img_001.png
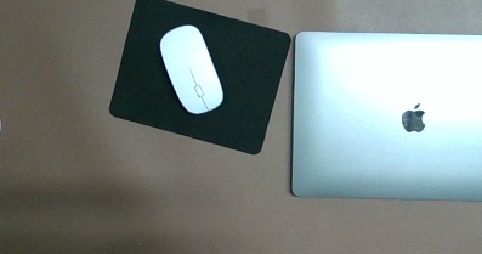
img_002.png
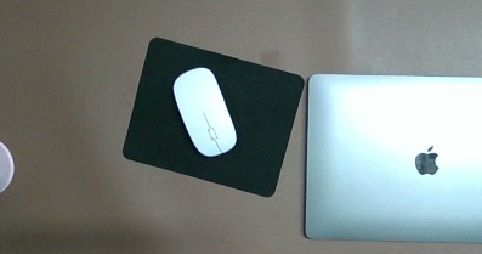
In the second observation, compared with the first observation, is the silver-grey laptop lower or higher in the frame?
Lower
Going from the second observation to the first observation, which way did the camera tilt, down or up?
Down
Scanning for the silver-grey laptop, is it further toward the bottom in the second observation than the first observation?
Yes
